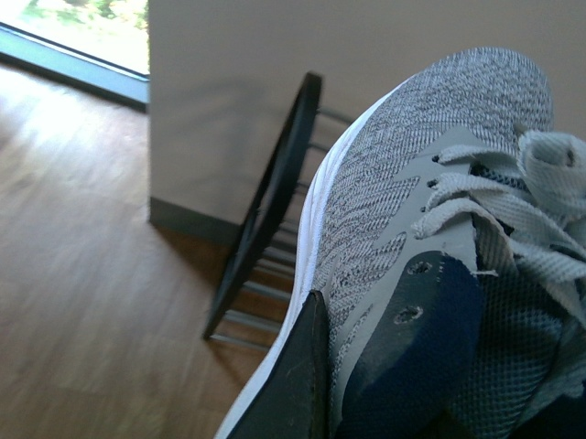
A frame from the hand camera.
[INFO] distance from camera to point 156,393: 25.7 in
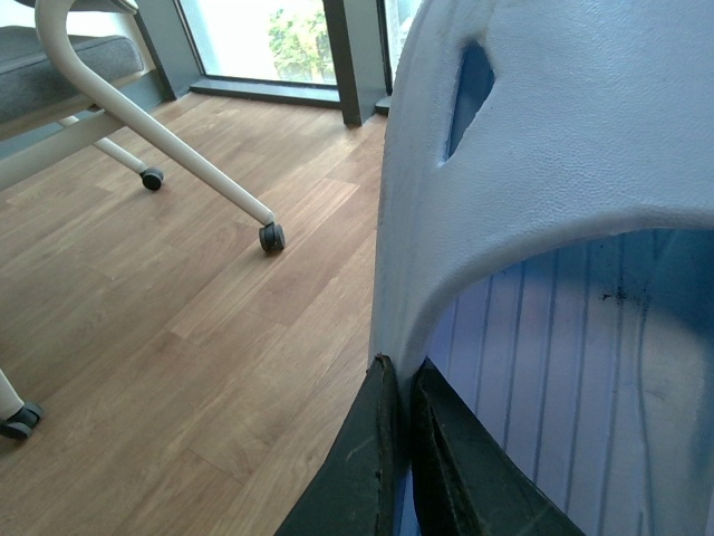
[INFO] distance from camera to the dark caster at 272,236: 36.1 in
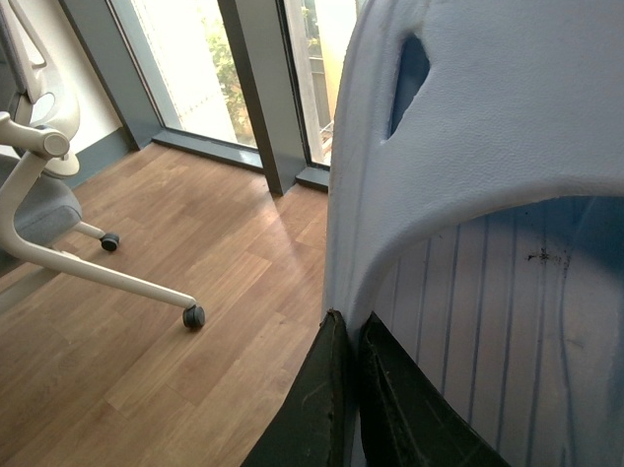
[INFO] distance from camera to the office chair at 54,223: 29.9 in
